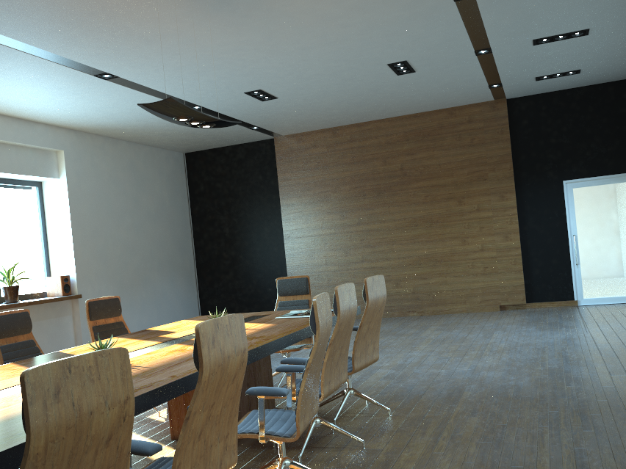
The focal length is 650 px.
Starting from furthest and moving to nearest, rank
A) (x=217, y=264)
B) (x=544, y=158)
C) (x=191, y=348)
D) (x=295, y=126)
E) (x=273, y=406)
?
(x=217, y=264) → (x=295, y=126) → (x=544, y=158) → (x=273, y=406) → (x=191, y=348)

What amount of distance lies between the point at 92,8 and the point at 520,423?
496 centimetres

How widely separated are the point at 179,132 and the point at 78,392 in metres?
10.1

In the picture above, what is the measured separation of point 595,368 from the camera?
6.18m

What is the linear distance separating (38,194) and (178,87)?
3347 mm

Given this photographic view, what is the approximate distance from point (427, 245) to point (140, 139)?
5.57 metres

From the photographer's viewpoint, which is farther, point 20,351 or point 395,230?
point 395,230

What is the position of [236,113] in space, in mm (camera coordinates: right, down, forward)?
(-1240, -1954, 10546)

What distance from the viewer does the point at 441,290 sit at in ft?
39.0

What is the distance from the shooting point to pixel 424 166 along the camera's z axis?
12.0m

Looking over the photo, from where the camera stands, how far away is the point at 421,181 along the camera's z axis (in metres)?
12.0

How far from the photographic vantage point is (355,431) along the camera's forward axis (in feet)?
15.7

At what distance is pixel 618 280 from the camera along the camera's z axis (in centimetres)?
1103

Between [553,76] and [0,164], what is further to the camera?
[553,76]

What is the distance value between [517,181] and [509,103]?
1376 mm

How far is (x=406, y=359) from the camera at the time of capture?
763 cm

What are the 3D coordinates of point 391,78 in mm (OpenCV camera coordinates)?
(1125, -2219, 9379)

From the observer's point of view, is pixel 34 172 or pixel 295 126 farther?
pixel 295 126

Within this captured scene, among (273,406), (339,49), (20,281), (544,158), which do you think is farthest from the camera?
(544,158)

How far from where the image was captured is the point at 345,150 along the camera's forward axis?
12.5 metres

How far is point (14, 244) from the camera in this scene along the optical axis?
9.77m

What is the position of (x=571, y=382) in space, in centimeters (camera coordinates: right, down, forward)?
(227, 130, 570)

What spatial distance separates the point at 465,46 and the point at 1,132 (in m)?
6.39
